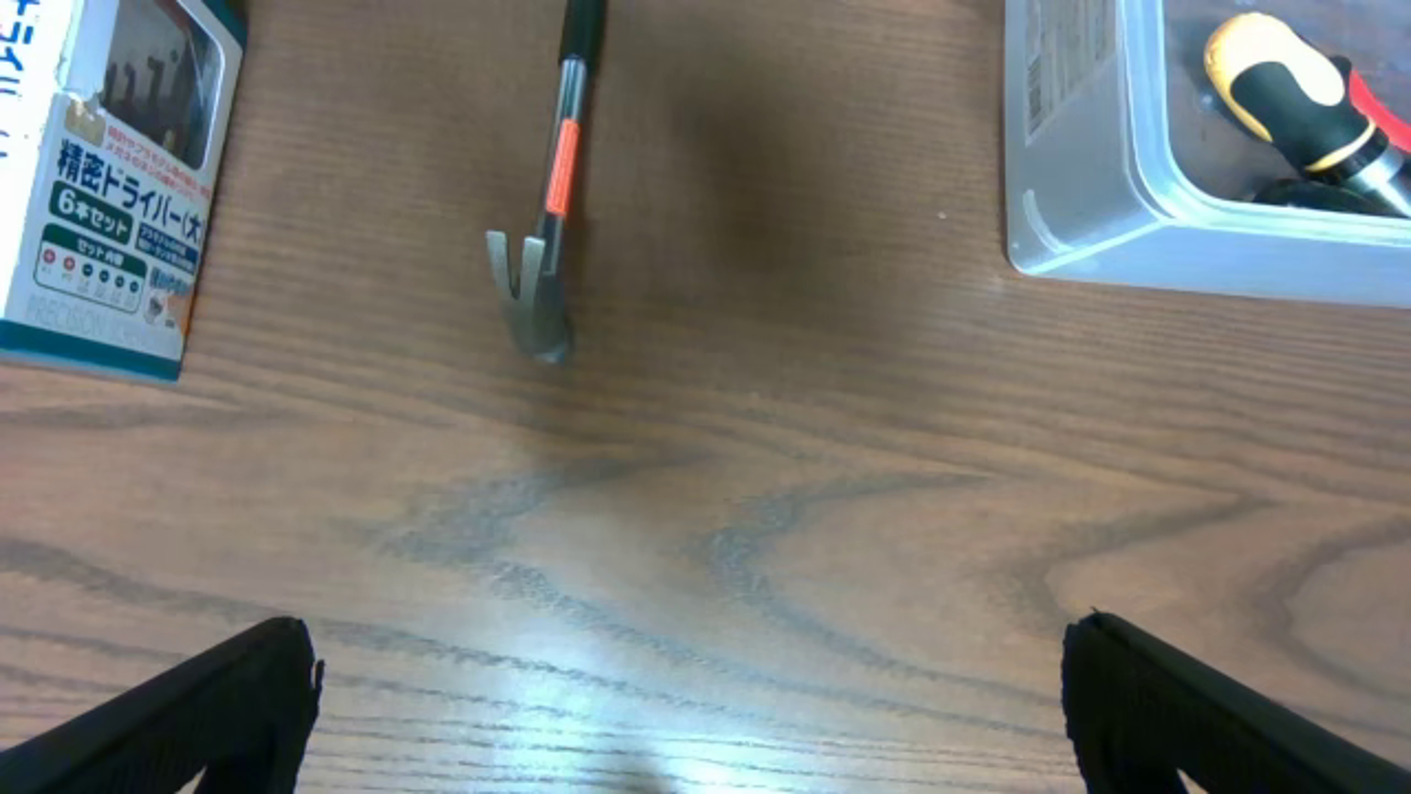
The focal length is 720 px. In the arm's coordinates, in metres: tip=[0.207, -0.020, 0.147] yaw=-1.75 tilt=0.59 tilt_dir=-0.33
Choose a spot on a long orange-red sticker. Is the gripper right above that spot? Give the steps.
Long orange-red sticker: pixel (565, 157)
Going straight down, the gripper lands at: (664, 550)
Offset right in the image ~ -0.036 m
Offset up in the image ~ 0.131 m
Image right, in the arm's axes = (cos(yaw), sin(yaw)) = (cos(-1.75), sin(-1.75)) = (-0.178, -0.984)
Image up, in the arm's axes = (-sin(yaw), cos(yaw)) = (0.984, -0.178)
Move = offset right * image right + offset up * image up = -0.036 * (-0.178, -0.984) + 0.131 * (0.984, -0.178) = (0.135, 0.012) m
New position = tip + move = (0.207, -0.020) + (0.135, 0.012) = (0.342, -0.008) m
Distance to move = sqrt(0.135**2 + 0.012**2) = 0.136 m
Lined up (within 0.02 m)? 0.136 >= 0.02, so no
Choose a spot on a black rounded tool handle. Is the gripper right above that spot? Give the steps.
Black rounded tool handle: pixel (1282, 84)
Going straight down, the gripper lands at: (664, 550)
Offset right in the image ~ 0.222 m
Offset up in the image ~ 0.169 m
Image right, in the arm's axes = (cos(yaw), sin(yaw)) = (cos(-1.75), sin(-1.75)) = (-0.178, -0.984)
Image up, in the arm's axes = (-sin(yaw), cos(yaw)) = (0.984, -0.178)
Move = offset right * image right + offset up * image up = 0.222 * (-0.178, -0.984) + 0.169 * (0.984, -0.178) = (0.127, -0.249) m
New position = tip + move = (0.207, -0.020) + (0.127, -0.249) = (0.334, -0.269) m
Distance to move = sqrt(0.127**2 + (-0.249)**2) = 0.280 m
Lined up (within 0.02 m)? 0.280 >= 0.02, so no
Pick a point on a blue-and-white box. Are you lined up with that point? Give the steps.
Blue-and-white box: pixel (120, 67)
Going straight down, the gripper lands at: (664, 550)
Offset right in the image ~ -0.156 m
Offset up in the image ~ 0.137 m
Image right, in the arm's axes = (cos(yaw), sin(yaw)) = (cos(-1.75), sin(-1.75)) = (-0.178, -0.984)
Image up, in the arm's axes = (-sin(yaw), cos(yaw)) = (0.984, -0.178)
Move = offset right * image right + offset up * image up = -0.156 * (-0.178, -0.984) + 0.137 * (0.984, -0.178) = (0.163, 0.129) m
New position = tip + move = (0.207, -0.020) + (0.163, 0.129) = (0.370, 0.109) m
Distance to move = sqrt(0.163**2 + 0.129**2) = 0.208 m
Lined up (within 0.02 m)? 0.208 >= 0.02, so no
